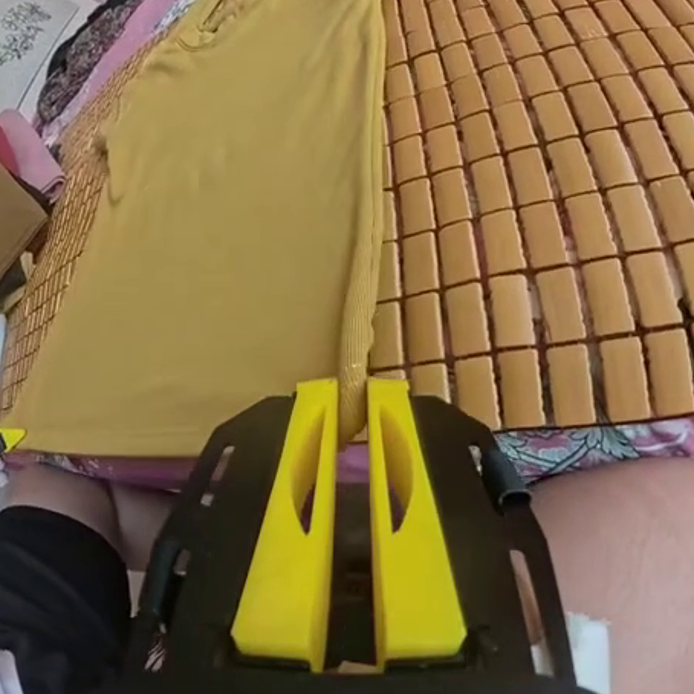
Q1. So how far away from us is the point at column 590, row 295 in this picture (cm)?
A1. 17.5 centimeters.

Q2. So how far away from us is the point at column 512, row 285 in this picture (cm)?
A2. 19.6 centimeters.

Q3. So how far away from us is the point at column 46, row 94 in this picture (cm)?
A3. 100.3 centimeters.

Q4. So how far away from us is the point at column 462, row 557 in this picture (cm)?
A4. 6.6 centimeters.

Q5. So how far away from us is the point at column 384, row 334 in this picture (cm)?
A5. 22.6 centimeters.

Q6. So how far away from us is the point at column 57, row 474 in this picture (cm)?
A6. 45.6 centimeters.

